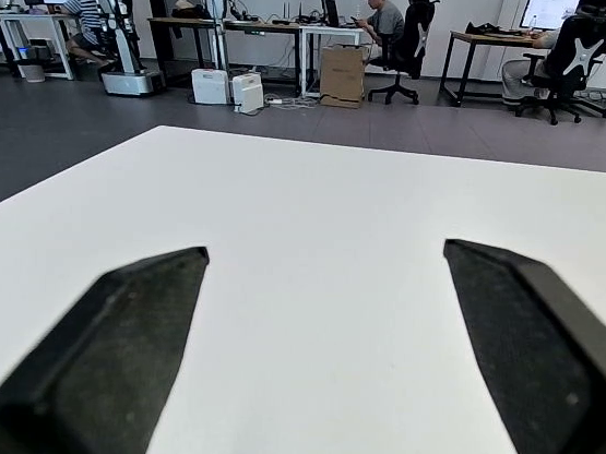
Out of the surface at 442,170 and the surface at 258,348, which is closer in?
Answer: surface at 258,348
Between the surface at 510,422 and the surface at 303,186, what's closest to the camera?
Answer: surface at 510,422
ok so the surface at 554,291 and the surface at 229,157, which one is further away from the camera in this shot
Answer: surface at 229,157
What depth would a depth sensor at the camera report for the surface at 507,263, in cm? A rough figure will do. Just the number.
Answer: 7
